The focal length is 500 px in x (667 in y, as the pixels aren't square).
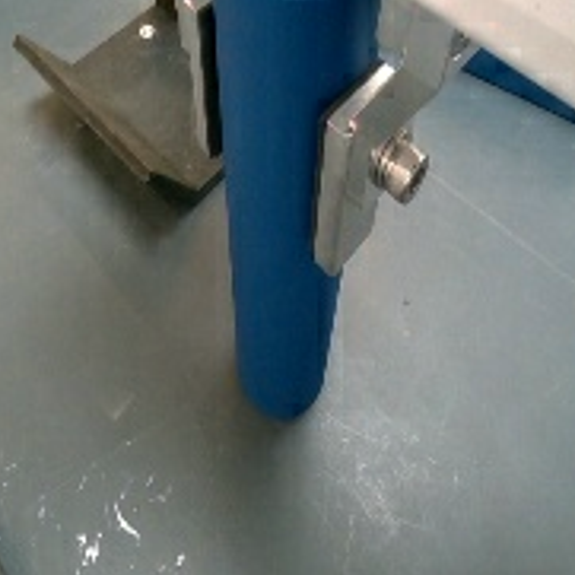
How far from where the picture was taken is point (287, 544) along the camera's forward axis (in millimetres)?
194

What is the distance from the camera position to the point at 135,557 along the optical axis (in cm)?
18.9

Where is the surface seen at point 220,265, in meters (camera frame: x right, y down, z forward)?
(-0.034, -0.008, 0.249)

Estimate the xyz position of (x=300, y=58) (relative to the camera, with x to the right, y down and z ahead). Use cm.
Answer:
(0.3, -3.9, 11.1)

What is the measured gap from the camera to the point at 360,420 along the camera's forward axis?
0.712ft

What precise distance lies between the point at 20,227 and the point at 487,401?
0.240 metres

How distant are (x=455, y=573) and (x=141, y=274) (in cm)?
17.0

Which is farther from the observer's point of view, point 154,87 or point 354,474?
point 154,87

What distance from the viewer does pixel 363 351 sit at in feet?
0.760

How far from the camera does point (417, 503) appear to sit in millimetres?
203

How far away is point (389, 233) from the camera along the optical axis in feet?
0.859

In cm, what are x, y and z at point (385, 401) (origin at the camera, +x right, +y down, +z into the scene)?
(4.3, 3.8, 22.1)

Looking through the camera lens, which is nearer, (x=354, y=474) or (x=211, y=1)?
(x=211, y=1)

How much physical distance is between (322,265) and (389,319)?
105mm

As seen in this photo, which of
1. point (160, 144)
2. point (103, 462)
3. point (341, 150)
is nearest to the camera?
point (341, 150)

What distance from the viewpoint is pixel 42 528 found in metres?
0.191

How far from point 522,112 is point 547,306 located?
10.6cm

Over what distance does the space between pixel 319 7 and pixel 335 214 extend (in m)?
0.040

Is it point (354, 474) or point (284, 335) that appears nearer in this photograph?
point (284, 335)

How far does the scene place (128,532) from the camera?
0.631ft

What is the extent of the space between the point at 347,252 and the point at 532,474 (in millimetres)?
126

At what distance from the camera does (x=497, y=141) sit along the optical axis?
0.294 m

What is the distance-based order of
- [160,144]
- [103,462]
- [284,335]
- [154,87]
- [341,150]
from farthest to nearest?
[154,87]
[160,144]
[103,462]
[284,335]
[341,150]
